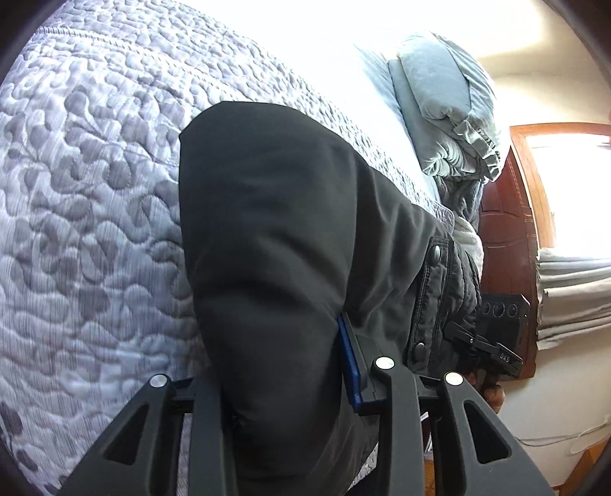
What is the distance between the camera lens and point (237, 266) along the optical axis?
76 millimetres

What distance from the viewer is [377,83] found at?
572 mm

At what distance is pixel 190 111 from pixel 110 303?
0.163m

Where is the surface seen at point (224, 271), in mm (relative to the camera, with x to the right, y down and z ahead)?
(-28, 4, 77)

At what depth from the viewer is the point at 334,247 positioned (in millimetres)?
98

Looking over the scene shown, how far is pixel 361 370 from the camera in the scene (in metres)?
0.074

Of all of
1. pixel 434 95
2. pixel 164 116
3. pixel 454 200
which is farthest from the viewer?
pixel 454 200

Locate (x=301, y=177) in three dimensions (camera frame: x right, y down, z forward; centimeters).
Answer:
(-0.1, -3.4, 9.2)

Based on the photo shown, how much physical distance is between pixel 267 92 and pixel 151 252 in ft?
0.757

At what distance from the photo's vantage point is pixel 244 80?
0.667 feet

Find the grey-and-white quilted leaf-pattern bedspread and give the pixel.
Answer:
(88, 190)

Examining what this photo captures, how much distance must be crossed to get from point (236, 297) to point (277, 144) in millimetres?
65

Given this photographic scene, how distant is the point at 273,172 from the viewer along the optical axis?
8.8 cm

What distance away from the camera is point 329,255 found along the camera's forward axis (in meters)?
0.095

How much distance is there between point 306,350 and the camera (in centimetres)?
8.1

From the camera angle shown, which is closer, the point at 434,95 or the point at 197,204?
the point at 197,204

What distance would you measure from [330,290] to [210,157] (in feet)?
0.246

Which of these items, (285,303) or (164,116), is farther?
(164,116)
